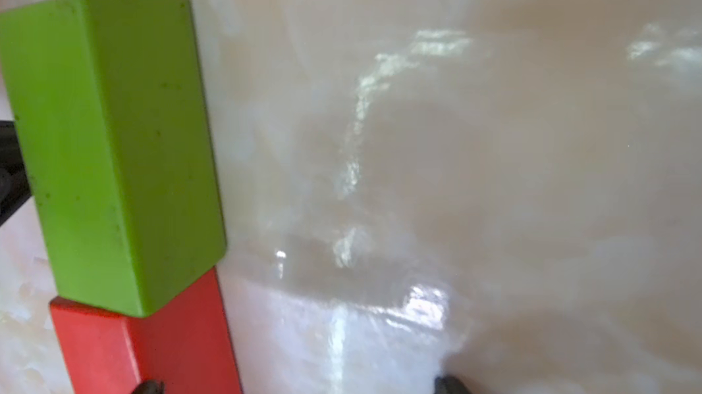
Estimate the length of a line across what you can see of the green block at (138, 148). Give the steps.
True size ≈ 4.0 cm
Edges: (27, 173), (209, 133)
Apparent size = √((209 - 27)² + (173 - 133)²) = 186 px
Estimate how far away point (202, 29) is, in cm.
10.5
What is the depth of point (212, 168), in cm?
10.9
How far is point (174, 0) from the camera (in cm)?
9.7
